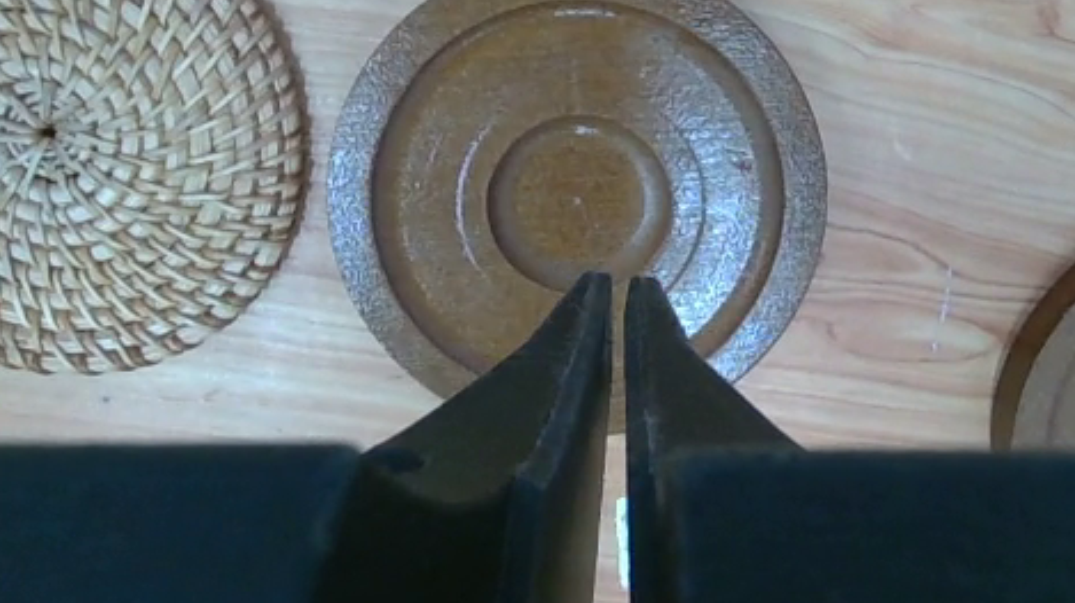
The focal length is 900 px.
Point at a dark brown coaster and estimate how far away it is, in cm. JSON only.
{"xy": [578, 113], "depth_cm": 19.4}
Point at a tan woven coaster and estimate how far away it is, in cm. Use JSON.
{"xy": [120, 120], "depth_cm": 18.9}
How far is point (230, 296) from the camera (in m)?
0.200
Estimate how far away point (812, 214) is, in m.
0.201
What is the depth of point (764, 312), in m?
0.206
